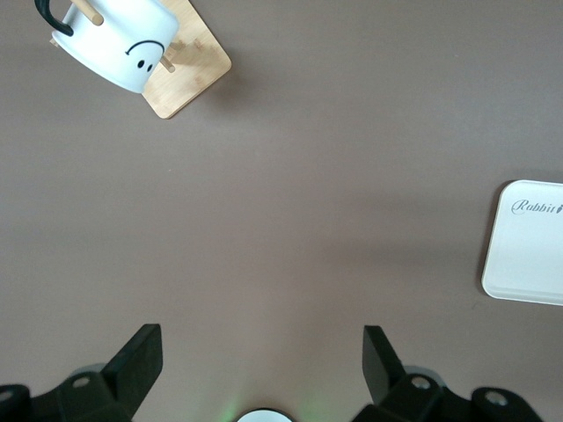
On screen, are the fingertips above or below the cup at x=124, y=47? below
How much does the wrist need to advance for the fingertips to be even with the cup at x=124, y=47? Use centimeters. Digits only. 18.3
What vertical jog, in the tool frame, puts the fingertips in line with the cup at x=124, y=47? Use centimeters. 20.9 up
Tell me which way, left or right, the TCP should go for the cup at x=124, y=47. left
